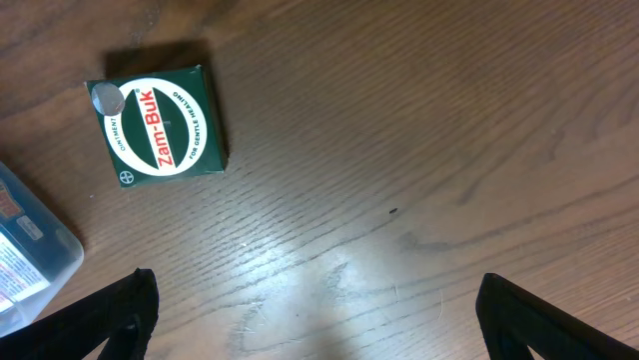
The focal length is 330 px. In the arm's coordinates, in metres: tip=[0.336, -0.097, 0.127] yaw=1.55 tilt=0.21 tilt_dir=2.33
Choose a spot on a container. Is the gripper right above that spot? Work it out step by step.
Container: at (41, 248)
Spot straight below the gripper: (288, 172)
Error right in the image ~ -0.157 m
Error up in the image ~ -0.040 m
Image right, in the arm's axes = (cos(yaw), sin(yaw)) = (cos(1.55), sin(1.55)) = (0.021, 1.000)
Image up, in the arm's axes = (-sin(yaw), cos(yaw)) = (-1.000, 0.021)
Move = error right * image right + error up * image up = -0.157 * (0.021, 1.000) + (-0.040) * (-1.000, 0.021) = (0.037, -0.158) m
Target = tip + move = (0.336, -0.097) + (0.037, -0.158) = (0.373, -0.255) m
Distance to move = sqrt(0.037**2 + (-0.158)**2) = 0.162 m
Lined up (within 0.02 m)? 0.162 >= 0.02, so no
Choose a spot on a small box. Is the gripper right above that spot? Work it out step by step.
Small box: at (163, 135)
Spot straight below the gripper: (288, 172)
Error right in the image ~ -0.072 m
Error up in the image ~ 0.032 m
Image right, in the arm's axes = (cos(yaw), sin(yaw)) = (cos(1.55), sin(1.55)) = (0.021, 1.000)
Image up, in the arm's axes = (-sin(yaw), cos(yaw)) = (-1.000, 0.021)
Move = error right * image right + error up * image up = -0.072 * (0.021, 1.000) + 0.032 * (-1.000, 0.021) = (-0.034, -0.071) m
Target = tip + move = (0.336, -0.097) + (-0.034, -0.071) = (0.302, -0.168) m
Distance to move = sqrt((-0.034)**2 + (-0.071)**2) = 0.079 m
Lined up (within 0.02 m)? 0.079 >= 0.02, so no
